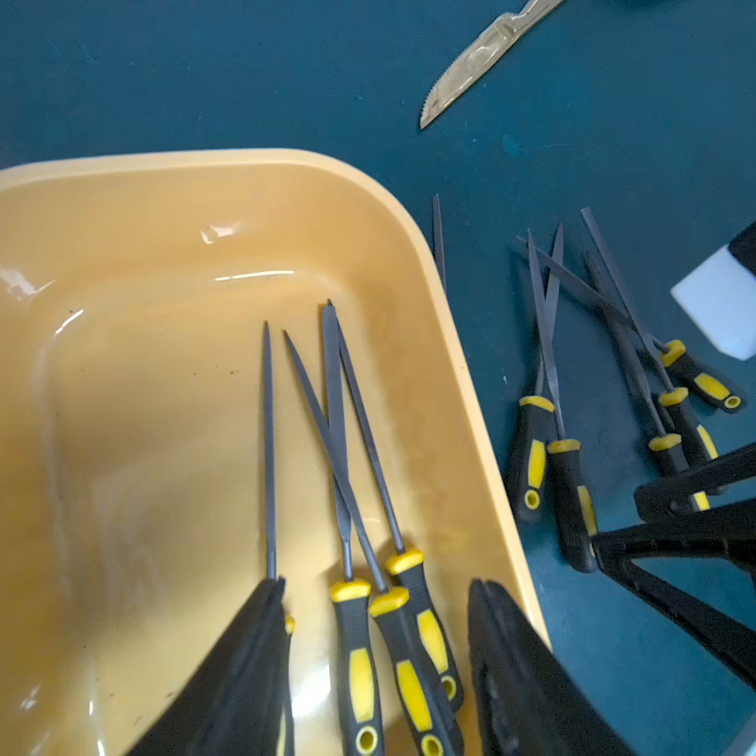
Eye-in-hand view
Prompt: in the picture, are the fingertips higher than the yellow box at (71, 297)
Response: No.

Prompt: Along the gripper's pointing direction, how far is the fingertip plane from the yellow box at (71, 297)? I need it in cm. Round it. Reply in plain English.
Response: The forward distance from the fingertips along the approach axis to the yellow box at (71, 297) is 10 cm.

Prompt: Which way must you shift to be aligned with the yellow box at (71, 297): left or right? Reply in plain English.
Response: Compared with the jaws, the yellow box at (71, 297) is off to the left.

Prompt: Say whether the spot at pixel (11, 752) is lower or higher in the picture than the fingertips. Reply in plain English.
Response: The spot at pixel (11, 752) is lower in the picture.

